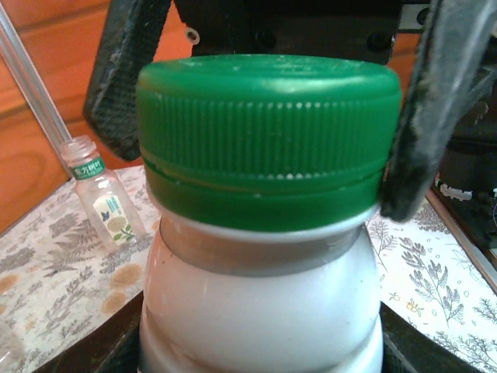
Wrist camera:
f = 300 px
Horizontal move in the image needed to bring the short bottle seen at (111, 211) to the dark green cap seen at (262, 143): right.
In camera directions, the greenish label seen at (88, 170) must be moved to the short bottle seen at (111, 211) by 19 millimetres right, 53 millimetres down and 21 millimetres forward.
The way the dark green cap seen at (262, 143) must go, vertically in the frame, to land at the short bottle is down.
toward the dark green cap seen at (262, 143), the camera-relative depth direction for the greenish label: closer
